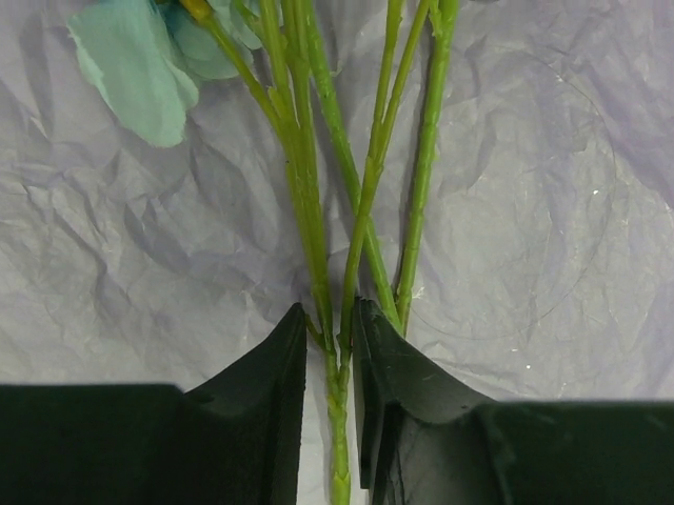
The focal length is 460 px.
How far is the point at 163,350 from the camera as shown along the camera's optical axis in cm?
14.2

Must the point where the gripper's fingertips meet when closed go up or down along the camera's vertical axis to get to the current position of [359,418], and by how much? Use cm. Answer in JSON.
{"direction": "down", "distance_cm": 3.1}

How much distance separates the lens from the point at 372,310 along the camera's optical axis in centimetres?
13.4

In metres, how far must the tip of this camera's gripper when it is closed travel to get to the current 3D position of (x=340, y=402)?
0.035

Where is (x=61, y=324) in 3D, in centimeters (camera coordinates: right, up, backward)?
(-8.0, -2.1, -13.0)

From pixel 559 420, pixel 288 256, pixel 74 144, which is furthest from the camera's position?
pixel 288 256

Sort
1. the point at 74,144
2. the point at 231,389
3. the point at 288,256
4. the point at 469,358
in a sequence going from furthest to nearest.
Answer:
the point at 469,358 → the point at 288,256 → the point at 74,144 → the point at 231,389

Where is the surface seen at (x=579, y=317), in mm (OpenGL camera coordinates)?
(89, -24, -167)

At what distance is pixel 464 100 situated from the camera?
137 millimetres

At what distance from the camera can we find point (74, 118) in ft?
0.379

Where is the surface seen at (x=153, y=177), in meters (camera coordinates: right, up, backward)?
(-0.050, 0.021, -0.124)

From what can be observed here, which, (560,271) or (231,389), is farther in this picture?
(560,271)

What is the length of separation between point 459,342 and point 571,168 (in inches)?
2.75

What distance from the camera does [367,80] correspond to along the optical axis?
0.132 m

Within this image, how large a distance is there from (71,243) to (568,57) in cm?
15.5

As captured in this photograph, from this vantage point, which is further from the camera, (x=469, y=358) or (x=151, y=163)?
(x=469, y=358)

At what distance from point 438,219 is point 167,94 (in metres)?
0.088

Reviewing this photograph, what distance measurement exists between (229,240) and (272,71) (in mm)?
49

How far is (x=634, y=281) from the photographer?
163mm

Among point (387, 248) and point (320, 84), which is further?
point (387, 248)

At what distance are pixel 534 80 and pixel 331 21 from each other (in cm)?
6.4

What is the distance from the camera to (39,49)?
0.361 ft

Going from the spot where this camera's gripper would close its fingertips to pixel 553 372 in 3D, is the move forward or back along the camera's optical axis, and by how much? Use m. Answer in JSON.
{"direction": "forward", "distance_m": 0.025}

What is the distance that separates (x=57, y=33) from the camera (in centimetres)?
11.0

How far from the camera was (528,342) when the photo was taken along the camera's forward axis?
168 millimetres

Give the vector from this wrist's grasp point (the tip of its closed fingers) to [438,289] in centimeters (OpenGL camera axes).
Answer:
(3.6, 0.7, -0.7)

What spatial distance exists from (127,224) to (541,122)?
0.419 feet
